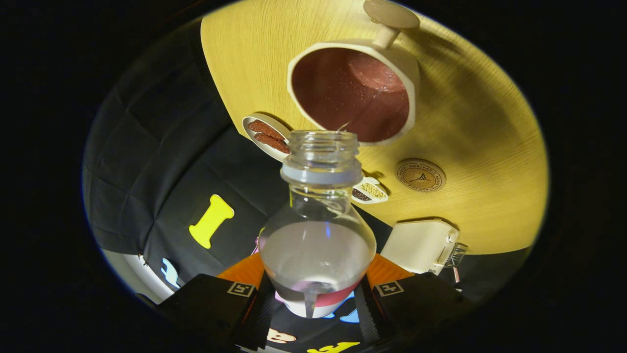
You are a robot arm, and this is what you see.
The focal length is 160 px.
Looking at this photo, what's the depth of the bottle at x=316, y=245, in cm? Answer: It's roughly 7.5 cm from the lens.
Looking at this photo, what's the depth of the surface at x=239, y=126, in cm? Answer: It's roughly 54.3 cm from the lens.
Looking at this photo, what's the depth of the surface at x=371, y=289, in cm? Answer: It's roughly 7.4 cm from the lens.
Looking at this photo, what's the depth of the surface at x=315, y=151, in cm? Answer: It's roughly 6.9 cm from the lens.
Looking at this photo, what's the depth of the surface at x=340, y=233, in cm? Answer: It's roughly 7.8 cm from the lens.
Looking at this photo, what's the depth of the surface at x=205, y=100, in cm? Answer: It's roughly 59.1 cm from the lens.
